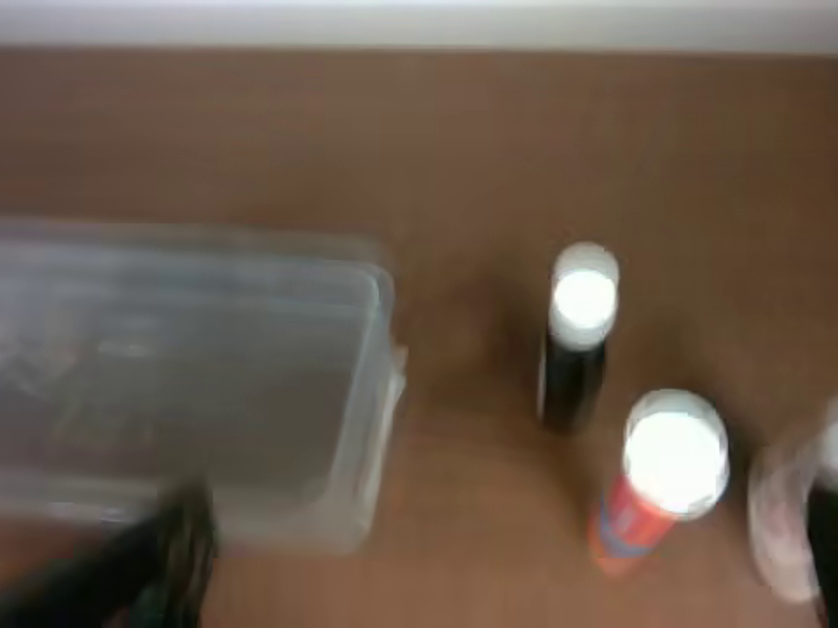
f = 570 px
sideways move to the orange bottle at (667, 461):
6.1cm to the right
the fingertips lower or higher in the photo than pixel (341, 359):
lower
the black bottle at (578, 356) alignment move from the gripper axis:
4.2cm to the right / 5.9cm down
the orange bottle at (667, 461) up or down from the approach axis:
down
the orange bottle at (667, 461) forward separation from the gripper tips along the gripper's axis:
8.1cm
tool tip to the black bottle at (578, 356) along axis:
16.2cm
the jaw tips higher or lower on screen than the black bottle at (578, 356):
lower
